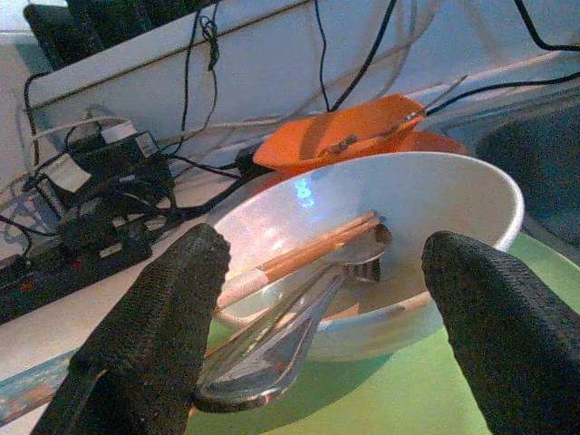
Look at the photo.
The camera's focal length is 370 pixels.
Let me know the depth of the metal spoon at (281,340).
Roughly 4.0 inches
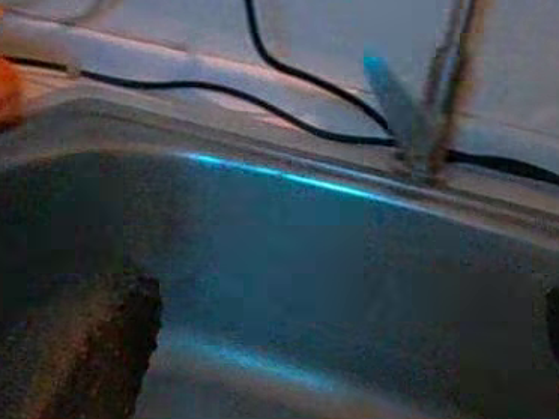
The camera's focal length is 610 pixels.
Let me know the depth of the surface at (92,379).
Roughly 2.9 inches
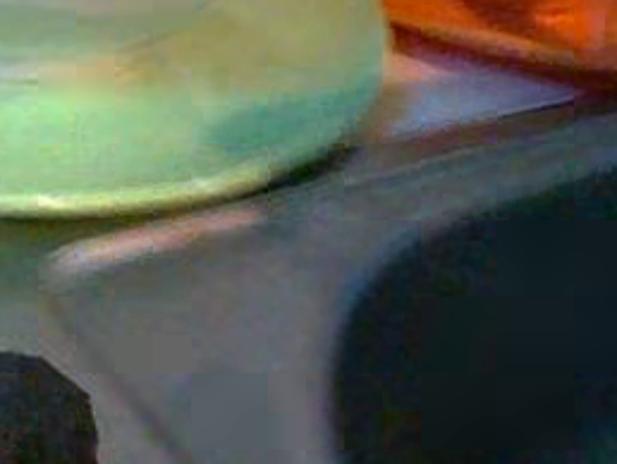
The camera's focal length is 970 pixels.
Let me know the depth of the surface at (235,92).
Roughly 10.5 inches
